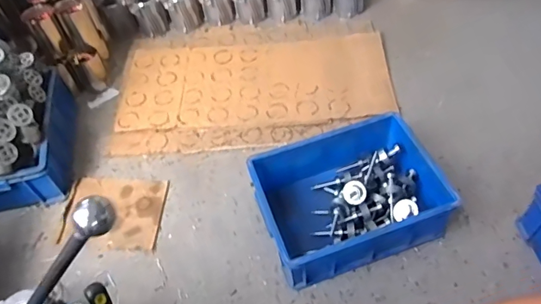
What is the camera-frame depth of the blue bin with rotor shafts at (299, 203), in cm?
100.4
